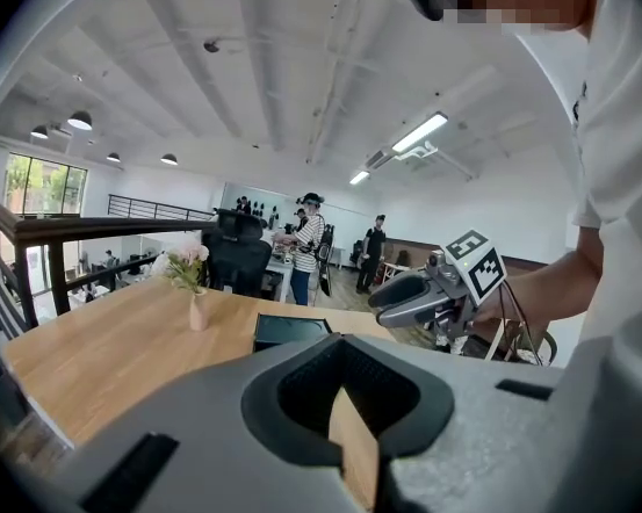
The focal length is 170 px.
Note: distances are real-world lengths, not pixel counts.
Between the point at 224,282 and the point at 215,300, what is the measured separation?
486 mm

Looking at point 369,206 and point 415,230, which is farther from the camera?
point 369,206

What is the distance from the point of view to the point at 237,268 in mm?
1143

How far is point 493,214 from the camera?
2073 millimetres

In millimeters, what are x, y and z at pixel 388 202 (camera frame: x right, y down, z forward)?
(2248, -1821, 5460)

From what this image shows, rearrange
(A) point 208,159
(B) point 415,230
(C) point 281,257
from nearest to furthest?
1. (C) point 281,257
2. (B) point 415,230
3. (A) point 208,159

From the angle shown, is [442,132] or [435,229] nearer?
[442,132]

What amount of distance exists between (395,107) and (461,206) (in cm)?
222.8

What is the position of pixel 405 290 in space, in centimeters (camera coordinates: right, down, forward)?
(13.5, 5.6, 26.0)

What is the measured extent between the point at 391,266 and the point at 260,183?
188.87 inches

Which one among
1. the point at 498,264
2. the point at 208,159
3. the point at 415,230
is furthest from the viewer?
the point at 208,159

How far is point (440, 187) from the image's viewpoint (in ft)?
10.781

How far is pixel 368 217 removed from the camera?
6.109 metres

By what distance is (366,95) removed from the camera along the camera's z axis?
2.168m

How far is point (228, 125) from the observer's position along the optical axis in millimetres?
3969

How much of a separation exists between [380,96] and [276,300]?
10.816 feet

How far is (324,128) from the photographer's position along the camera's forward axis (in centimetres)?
322.3

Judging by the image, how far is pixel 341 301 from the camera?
10.300ft

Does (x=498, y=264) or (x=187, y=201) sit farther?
(x=187, y=201)

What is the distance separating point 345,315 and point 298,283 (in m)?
1.179

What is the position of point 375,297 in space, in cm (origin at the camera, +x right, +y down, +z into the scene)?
(8.6, 6.6, 26.5)

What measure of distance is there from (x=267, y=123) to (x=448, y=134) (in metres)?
3.936

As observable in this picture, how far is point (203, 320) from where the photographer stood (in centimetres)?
50.6
